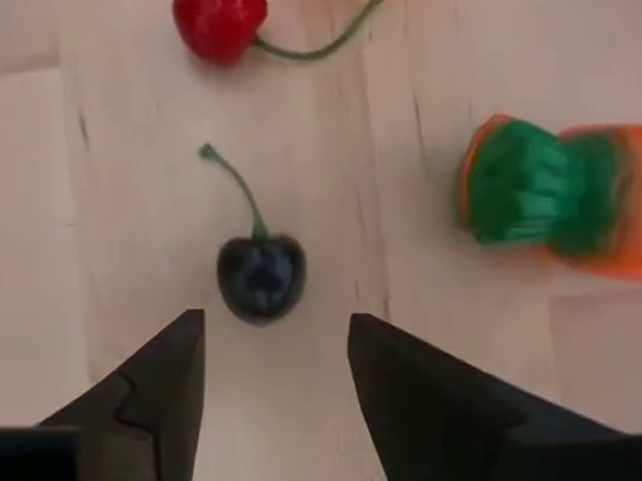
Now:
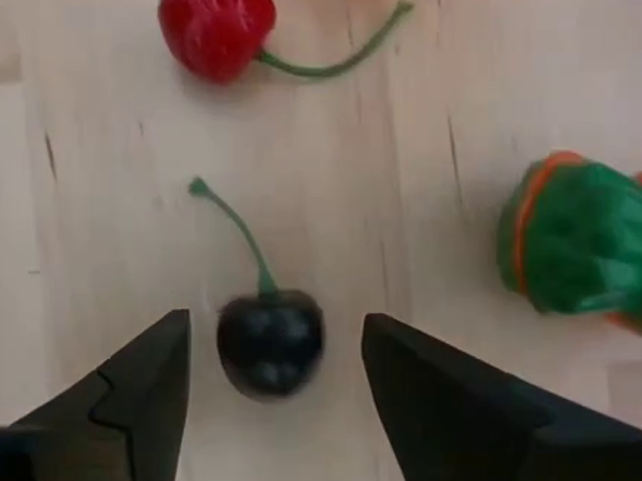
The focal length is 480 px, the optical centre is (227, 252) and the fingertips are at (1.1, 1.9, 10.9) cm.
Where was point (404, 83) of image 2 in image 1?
[376, 63]
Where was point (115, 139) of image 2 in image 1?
[137, 113]
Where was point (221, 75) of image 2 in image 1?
[224, 59]
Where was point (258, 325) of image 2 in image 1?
[251, 261]
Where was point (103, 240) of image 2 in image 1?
[128, 199]
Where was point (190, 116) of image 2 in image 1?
[199, 94]
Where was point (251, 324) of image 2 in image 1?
[245, 260]
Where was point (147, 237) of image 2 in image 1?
[165, 195]
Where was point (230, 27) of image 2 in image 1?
[231, 19]
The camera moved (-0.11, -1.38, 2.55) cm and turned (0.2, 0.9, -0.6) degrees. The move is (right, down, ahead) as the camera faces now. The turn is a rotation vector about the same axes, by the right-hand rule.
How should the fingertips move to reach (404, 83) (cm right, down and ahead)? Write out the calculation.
In image 1: (376, 63)
Lens distortion: small
Without the rotation = (376, 63) rotated by (-0.2, -0.9, 0.6) degrees = (370, 67)
Disparity in x = 370 - 404 = -34 px
Pixels from centre = 370 - 227 = 143 px
Depth = (focal length * move right - pixels from centre * move ahead) / disparity = (480 * (-0.11) - 143 * 2.55) / (-34) = (-52.8 - 364.65) / (-34) = -417.45 / (-34) = 12.3 cm
Right of the camera = (x - centre x) * depth / focal length = (404 - 227) * 12.3 / 480 = 4.5 cm
Down from the camera = (y - centre y) * depth / focal length = (83 - 252) * 12.3 / 480 = -4.3 cm
From the fingertips = (right, down, depth) - fingertips = (4.5, -4.3, 12.3) - (1.1, 1.9, 10.9) = (3.4, -6.2, 1.4) cm
Between the fingers? no
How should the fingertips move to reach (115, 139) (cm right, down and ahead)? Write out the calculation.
In image 1: (137, 113)
Lens distortion: small
Without the rotation = (137, 113) rotated by (-0.2, -0.9, 0.6) degrees = (131, 113)
Disparity in y = 113 - 139 = -26 px
Pixels from centre = 113 - 252 = -139 px
Depth = (focal length * move down - pixels from centre * move ahead) / disparity = (480 * (-1.38) - (-139) * 2.55) / (-26) = (-662.4 - (-354.45)) / (-26) = -307.95 / (-26) = 11.8 cm
Right of the camera = (x - centre x) * depth / focal length = (115 - 227) * 11.8 / 480 = -2.8 cm
Down from the camera = (y - centre y) * depth / focal length = (139 - 252) * 11.8 / 480 = -2.8 cm
From the fingertips = (right, down, depth) - fingertips = (-2.8, -2.8, 11.8) - (1.1, 1.9, 10.9) = (-3.9, -4.7, 0.9) cm
Between the fingers? no
